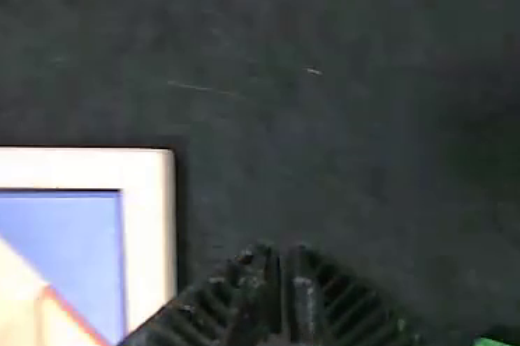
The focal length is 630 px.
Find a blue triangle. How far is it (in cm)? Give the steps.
Location: (65, 230)
Edge pixels: (39, 271), (117, 195)
Size in pixels = √((117 − 39)² + (271 − 195)²) = 109 px
Actual size ≈ 3.2 cm
Depth = focal length × actual size / size in pixels = 630 × 3.2 / 109 = 18.5 cm
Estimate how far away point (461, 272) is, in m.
0.18
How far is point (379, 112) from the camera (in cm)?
17.4
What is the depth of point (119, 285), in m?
0.18
